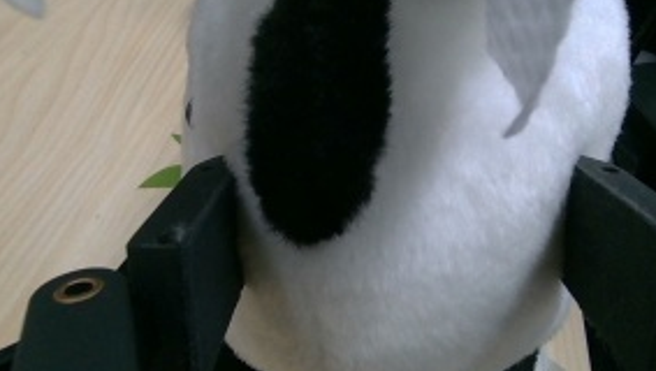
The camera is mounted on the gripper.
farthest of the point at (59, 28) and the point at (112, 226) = the point at (59, 28)
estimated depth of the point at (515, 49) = 2.9 in
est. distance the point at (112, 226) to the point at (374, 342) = 9.2 in
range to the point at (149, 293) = 2.8 in
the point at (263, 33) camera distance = 3.2 in
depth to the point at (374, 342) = 3.2 in
